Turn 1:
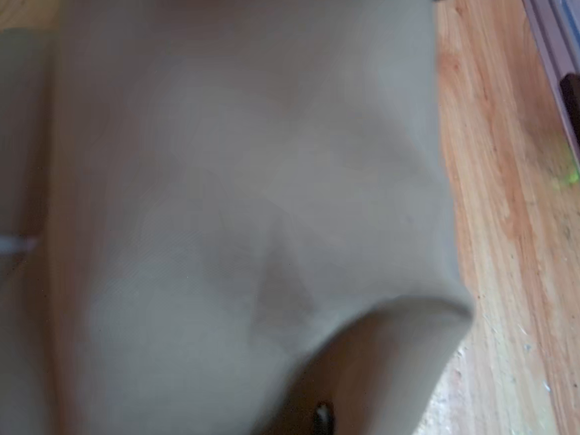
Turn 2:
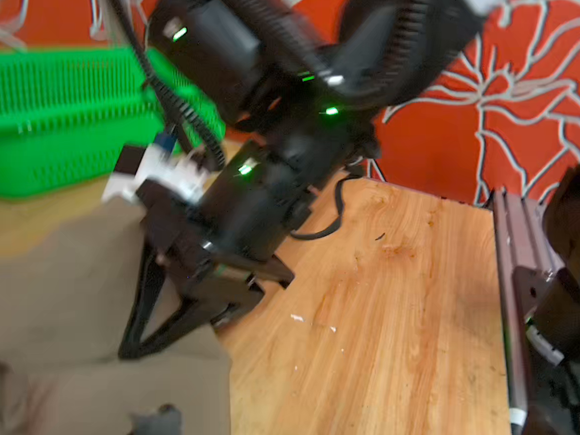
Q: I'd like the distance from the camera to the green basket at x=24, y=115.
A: 37.6 cm
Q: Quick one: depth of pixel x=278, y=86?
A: 20.3 cm
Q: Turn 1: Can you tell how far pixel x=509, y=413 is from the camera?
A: 14.2 cm
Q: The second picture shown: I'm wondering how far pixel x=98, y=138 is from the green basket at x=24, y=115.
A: 7.5 cm
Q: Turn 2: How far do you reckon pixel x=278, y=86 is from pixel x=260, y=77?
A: 1.4 cm
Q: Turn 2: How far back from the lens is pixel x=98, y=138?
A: 44.5 cm
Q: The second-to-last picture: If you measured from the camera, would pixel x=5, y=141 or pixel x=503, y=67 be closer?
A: pixel x=5, y=141
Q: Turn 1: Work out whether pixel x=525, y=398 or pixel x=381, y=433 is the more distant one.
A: pixel x=525, y=398
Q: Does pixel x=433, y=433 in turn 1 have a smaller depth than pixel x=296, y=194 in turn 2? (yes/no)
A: yes
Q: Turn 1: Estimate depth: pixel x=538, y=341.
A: 16.0 cm
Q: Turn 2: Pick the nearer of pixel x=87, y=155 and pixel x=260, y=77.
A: pixel x=260, y=77
